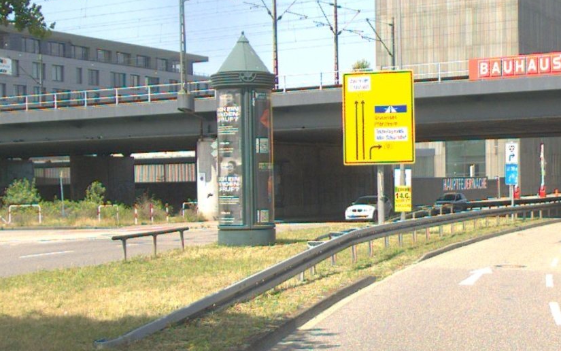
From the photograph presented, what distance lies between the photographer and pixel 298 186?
75.7 meters

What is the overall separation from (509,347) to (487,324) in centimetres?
205

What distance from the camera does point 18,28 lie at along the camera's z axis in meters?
11.1

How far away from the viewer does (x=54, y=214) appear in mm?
59102

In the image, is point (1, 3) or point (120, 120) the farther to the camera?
point (120, 120)

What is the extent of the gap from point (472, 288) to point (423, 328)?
6.17 meters

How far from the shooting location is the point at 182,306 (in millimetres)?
14189

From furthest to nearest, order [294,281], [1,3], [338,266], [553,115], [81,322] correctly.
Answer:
1. [553,115]
2. [338,266]
3. [294,281]
4. [81,322]
5. [1,3]

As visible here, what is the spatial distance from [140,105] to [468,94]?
21968mm

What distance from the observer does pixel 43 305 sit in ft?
47.7

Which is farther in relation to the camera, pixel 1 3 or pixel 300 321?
pixel 300 321

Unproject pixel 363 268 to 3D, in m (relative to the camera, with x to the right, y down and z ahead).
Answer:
(1.66, 1.78, 21.94)

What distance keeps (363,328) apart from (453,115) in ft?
149

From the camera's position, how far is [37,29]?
11.3 meters

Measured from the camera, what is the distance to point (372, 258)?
24.9m

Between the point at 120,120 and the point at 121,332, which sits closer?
the point at 121,332

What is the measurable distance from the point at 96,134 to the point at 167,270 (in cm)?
5312

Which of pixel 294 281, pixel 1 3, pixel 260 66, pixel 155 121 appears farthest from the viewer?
pixel 155 121

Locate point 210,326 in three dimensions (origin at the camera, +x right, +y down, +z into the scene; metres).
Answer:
(-0.75, 1.54, 11.92)

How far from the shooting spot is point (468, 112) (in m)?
56.9

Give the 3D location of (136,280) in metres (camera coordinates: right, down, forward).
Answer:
(-2.38, 1.67, 18.62)

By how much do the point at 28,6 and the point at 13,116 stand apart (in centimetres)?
6522

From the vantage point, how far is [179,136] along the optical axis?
225ft
